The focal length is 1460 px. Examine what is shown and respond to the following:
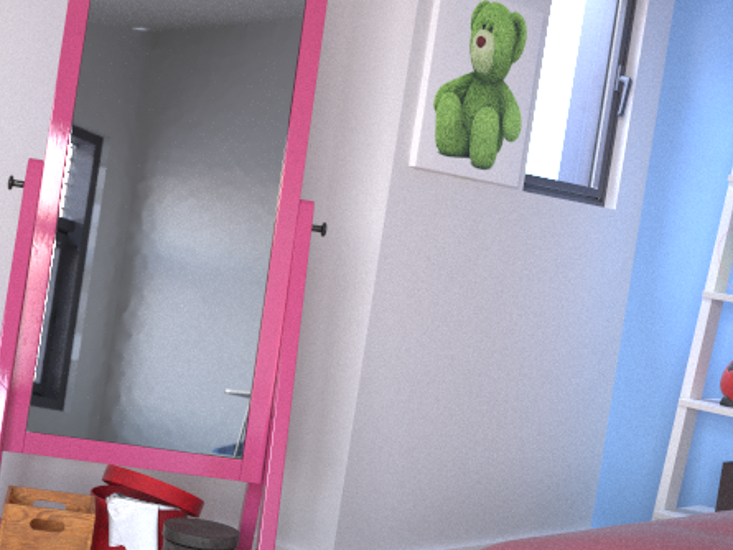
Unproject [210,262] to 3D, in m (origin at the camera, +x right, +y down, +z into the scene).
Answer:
(-0.30, -0.02, 2.75)

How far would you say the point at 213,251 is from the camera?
9.02 feet

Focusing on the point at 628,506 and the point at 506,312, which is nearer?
the point at 506,312

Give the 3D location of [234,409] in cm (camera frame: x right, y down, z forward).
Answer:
(-25, 25, 275)

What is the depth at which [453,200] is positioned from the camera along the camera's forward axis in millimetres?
3551

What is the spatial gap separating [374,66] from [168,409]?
107 cm

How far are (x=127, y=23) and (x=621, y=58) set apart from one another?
73.0 inches

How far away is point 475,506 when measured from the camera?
12.6 ft

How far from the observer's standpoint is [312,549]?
342 centimetres

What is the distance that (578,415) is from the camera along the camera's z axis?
419 centimetres

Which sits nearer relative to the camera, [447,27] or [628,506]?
[447,27]

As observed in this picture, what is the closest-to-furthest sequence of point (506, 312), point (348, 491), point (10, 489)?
point (10, 489) < point (348, 491) < point (506, 312)

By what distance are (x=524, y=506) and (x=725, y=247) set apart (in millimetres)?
873

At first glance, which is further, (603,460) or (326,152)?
(603,460)

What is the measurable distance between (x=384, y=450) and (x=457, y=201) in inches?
24.6

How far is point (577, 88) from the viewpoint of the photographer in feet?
13.3

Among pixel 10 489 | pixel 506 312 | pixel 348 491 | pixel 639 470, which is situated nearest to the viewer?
pixel 10 489

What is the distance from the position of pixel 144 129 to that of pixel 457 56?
38.9 inches

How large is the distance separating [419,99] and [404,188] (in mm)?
208

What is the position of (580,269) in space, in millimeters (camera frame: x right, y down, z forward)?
(585, -17, 4075)

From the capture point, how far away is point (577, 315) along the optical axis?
410 centimetres

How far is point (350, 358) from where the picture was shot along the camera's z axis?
11.1 ft

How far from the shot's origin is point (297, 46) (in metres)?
2.79
